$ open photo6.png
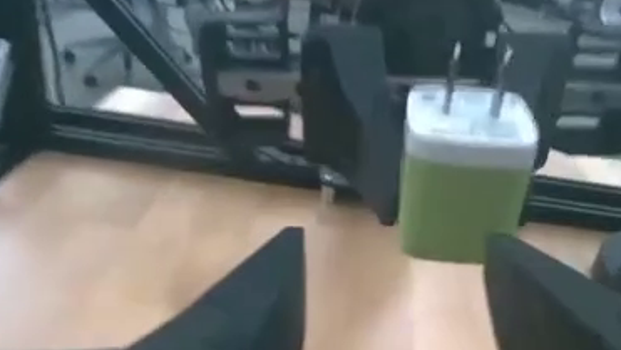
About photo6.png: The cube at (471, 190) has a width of 0.033 m.
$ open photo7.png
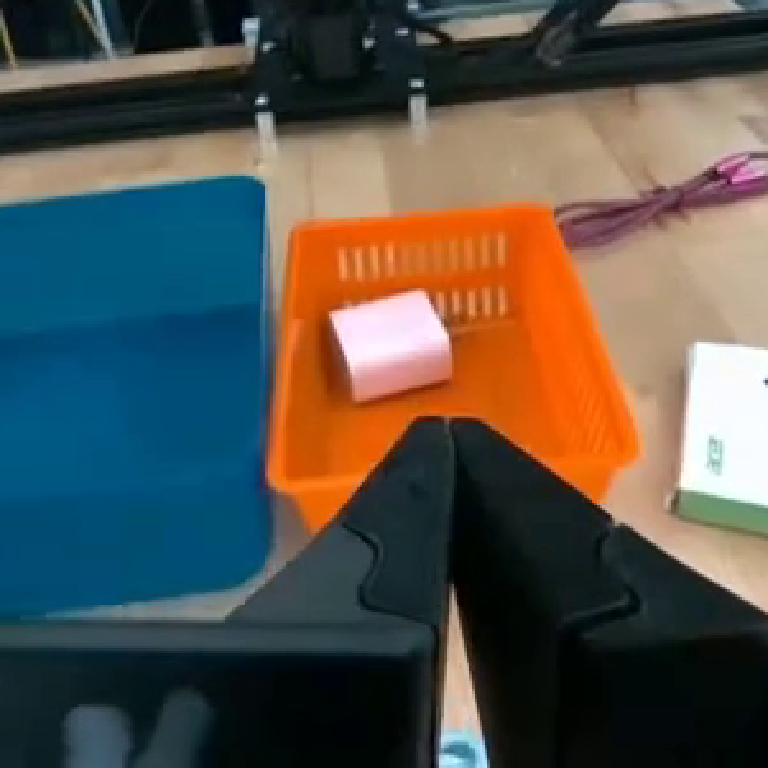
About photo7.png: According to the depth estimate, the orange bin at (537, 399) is 0.339 m from the camera.
